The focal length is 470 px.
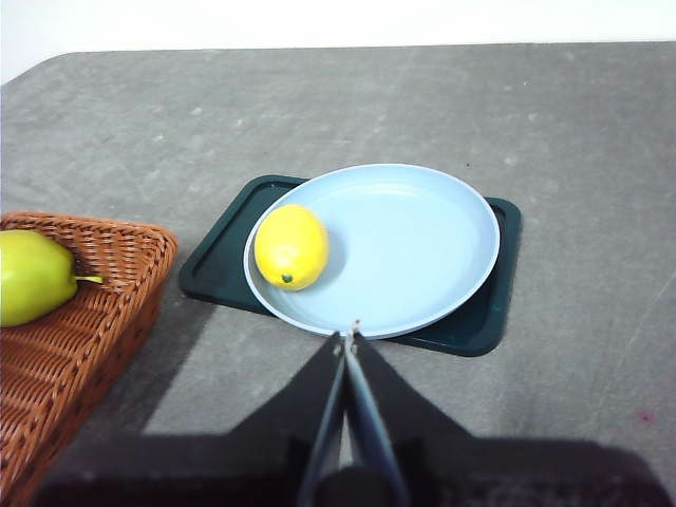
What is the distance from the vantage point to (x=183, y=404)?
32.8 cm

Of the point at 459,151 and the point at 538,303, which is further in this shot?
the point at 459,151

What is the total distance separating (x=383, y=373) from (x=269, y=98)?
0.602m

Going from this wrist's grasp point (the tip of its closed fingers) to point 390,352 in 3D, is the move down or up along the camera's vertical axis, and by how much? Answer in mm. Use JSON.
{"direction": "down", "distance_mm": 41}

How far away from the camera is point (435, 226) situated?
0.397 metres

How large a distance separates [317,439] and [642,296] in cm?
33.0

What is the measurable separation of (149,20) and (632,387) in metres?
0.866

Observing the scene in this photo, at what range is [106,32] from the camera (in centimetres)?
85.5

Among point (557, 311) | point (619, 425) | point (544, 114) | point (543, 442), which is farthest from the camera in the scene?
point (544, 114)

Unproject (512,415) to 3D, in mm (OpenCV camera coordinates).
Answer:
(100, 99, 288)

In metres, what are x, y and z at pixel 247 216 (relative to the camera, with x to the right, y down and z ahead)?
(-0.096, -0.035, 0.461)

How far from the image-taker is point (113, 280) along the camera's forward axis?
1.311 ft

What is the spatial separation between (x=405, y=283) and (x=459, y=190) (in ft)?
0.326

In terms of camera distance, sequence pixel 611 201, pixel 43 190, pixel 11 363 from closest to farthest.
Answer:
pixel 11 363
pixel 611 201
pixel 43 190

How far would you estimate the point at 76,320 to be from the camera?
0.383 meters

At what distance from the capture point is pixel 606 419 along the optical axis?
278mm

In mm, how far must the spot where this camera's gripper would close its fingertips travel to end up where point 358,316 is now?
224

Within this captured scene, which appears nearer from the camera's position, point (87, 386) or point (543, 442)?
point (543, 442)

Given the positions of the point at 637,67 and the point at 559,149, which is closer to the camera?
the point at 559,149

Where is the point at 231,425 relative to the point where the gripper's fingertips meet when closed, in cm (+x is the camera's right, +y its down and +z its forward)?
(-7.6, 8.3, 18.8)

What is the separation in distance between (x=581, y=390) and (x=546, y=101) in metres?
0.359

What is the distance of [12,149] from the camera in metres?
0.652

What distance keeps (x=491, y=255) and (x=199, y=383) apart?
227 millimetres

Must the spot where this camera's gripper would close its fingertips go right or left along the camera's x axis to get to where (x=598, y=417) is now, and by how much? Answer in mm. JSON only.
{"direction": "right", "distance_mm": 146}

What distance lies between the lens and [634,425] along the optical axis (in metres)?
0.273

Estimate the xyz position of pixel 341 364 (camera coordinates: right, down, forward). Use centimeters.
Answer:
(-0.1, 2.6, 10.8)

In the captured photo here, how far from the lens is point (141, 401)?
0.333 m
